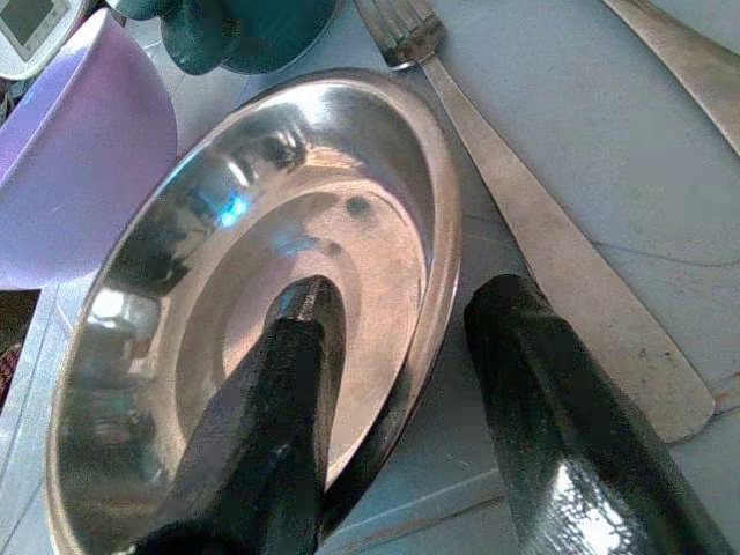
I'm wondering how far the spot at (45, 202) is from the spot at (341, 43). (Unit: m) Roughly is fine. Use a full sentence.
The spot at (341, 43) and the spot at (45, 202) are 0.12 m apart.
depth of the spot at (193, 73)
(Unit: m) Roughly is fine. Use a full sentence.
The range from the camera to the spot at (193, 73) is 0.18 m.
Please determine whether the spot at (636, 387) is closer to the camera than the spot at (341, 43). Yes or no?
Yes.
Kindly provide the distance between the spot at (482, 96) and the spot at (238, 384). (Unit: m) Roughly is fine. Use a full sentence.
The vector from the spot at (482, 96) to the spot at (238, 384) has a length of 0.10 m.
